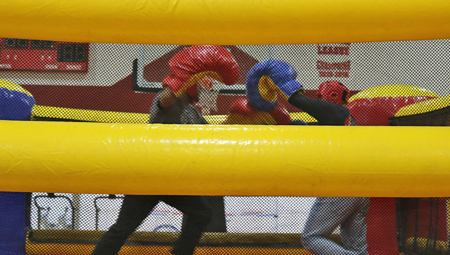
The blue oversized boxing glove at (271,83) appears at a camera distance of 4.25 m.
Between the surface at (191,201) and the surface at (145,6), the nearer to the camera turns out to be the surface at (145,6).
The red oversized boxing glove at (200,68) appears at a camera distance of 4.03 m.
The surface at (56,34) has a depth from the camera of 3.56 m.
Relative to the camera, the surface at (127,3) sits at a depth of 3.47 m.
